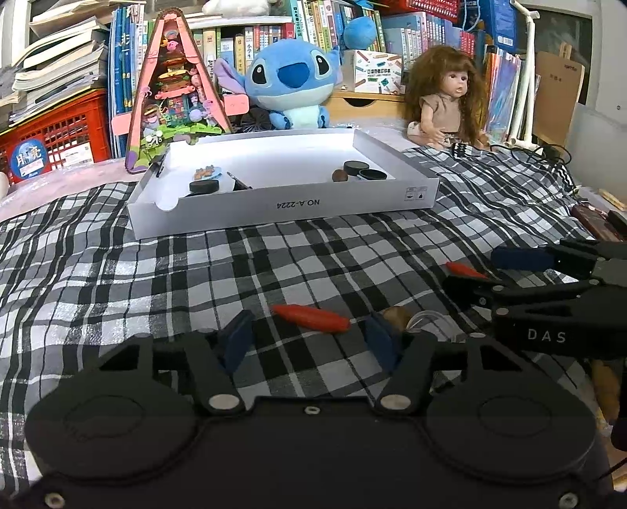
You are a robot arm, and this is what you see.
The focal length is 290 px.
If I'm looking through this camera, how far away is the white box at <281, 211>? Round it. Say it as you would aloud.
ten inches

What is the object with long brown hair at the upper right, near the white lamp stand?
A doll

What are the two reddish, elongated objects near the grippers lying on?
The checked cloth

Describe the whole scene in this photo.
A table covered with a patterned cloth holds a shallow tray with a few small items in it, and two reddish elongated objects lie on the cloth. Behind it are a blue plush toy, a long-haired doll, a pink toy house and rows of books. Black robotic gripper parts fill the bottom and reach in from the right.

